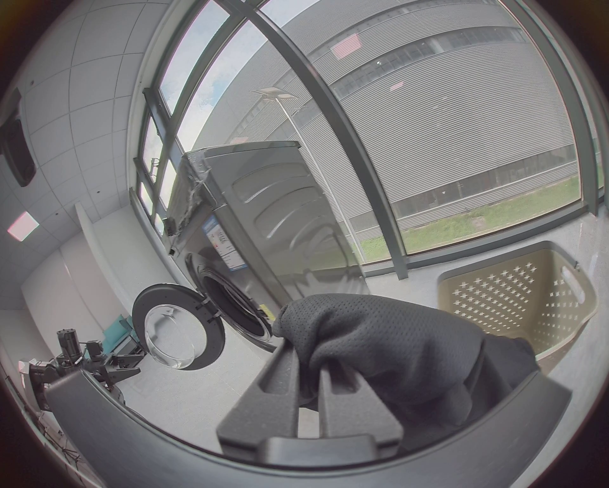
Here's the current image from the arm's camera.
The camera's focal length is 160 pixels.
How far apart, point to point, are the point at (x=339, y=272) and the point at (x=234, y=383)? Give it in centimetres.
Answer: 90.0
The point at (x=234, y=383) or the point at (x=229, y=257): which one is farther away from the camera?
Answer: point at (x=234, y=383)
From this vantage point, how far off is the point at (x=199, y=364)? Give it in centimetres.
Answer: 59.1
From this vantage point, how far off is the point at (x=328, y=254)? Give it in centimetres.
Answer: 48.1
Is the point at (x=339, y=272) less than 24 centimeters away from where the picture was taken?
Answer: No
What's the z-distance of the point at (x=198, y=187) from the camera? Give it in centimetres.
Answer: 24.4
